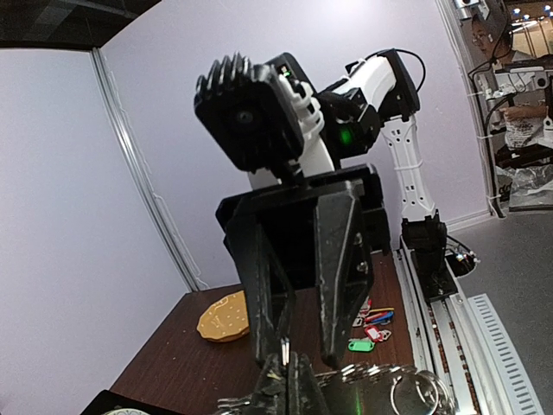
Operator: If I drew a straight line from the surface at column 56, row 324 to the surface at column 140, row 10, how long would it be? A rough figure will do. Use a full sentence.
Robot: The Euclidean distance from the surface at column 56, row 324 to the surface at column 140, row 10 measures 3.27 m.
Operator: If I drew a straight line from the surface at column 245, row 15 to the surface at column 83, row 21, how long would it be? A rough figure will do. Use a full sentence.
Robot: The Euclidean distance from the surface at column 245, row 15 to the surface at column 83, row 21 measures 2.81 m.
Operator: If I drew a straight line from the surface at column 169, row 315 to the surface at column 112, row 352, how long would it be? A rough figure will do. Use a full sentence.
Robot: The Euclidean distance from the surface at column 169, row 315 to the surface at column 112, row 352 measures 0.25 m.
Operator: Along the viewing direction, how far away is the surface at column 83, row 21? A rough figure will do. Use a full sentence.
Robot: In this image, the depth of the surface at column 83, row 21 is roughly 2.02 m.
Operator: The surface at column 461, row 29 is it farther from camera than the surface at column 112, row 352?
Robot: no
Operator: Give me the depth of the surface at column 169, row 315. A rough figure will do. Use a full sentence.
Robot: The image puts the surface at column 169, row 315 at a depth of 0.85 m.
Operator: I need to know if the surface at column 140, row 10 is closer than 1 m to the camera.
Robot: no
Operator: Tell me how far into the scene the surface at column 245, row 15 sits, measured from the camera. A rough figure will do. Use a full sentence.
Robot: The estimated depth of the surface at column 245, row 15 from the camera is 0.65 m.
